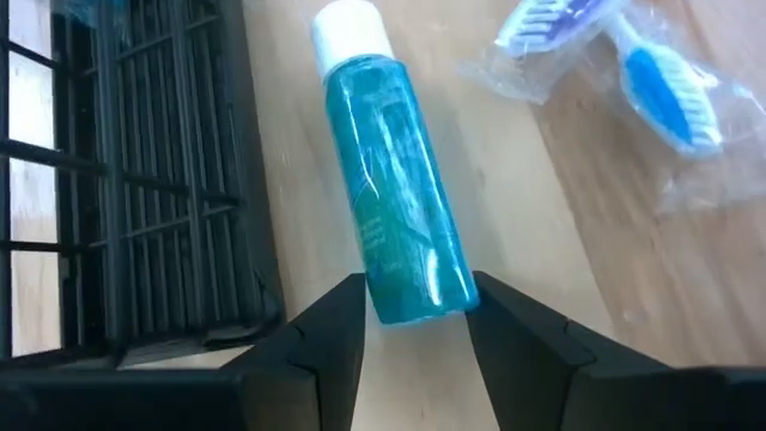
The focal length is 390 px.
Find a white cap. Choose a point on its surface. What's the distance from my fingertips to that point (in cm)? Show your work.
Where the fingertips would meet: at (421, 287), depth ≈ 11.0 cm
White cap: at (351, 31), depth ≈ 10.0 cm
Forward = object depth - fingertip depth = 10.0 - 11.0 = -1.0 cm
Right of the fingertips ≈ -1.9 cm
Down from the fingertips ≈ -6.8 cm
Distance = √(forward² + right² + down²) = √((-1.0)² + (-1.9)² + (-6.8)²) = 7.1 cm
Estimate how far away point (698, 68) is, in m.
0.09
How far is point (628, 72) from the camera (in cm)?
9.3
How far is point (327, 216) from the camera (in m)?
0.12
